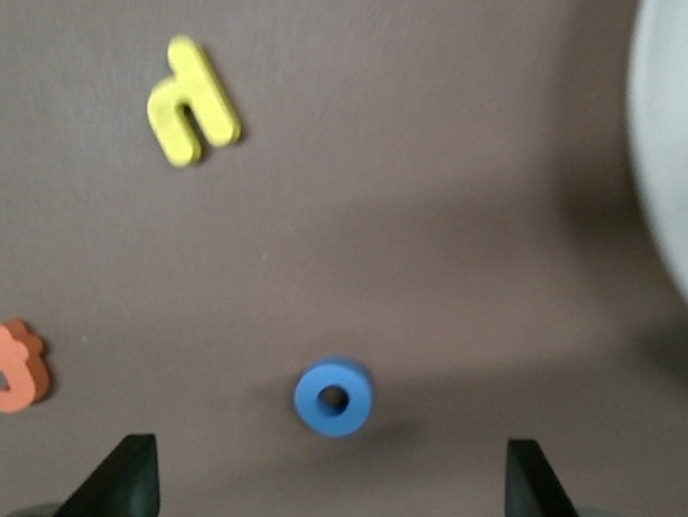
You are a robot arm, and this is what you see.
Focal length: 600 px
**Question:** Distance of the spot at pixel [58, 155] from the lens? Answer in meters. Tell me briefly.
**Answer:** In camera coordinates, the spot at pixel [58, 155] has a depth of 0.201m.

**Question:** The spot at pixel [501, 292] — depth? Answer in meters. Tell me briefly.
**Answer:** Relative to the camera, the spot at pixel [501, 292] sits at a depth of 0.188m.

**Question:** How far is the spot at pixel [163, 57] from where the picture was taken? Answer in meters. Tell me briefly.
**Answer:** The spot at pixel [163, 57] lies at roughly 0.190m from the camera.

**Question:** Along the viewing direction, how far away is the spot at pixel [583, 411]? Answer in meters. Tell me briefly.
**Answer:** Along the camera's viewing axis, the spot at pixel [583, 411] is 0.192m out.

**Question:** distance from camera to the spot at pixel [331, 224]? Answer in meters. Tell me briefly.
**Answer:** The camera sees the spot at pixel [331, 224] at a depth of 0.192m.

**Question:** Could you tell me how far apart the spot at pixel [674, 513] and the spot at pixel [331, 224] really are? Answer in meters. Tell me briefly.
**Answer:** Going straight from the spot at pixel [674, 513] to the spot at pixel [331, 224] covers 0.150m.

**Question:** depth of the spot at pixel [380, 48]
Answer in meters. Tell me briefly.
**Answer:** The spot at pixel [380, 48] lies at roughly 0.179m from the camera.

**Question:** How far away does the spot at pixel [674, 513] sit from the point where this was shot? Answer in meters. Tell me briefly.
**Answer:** In camera coordinates, the spot at pixel [674, 513] has a depth of 0.194m.

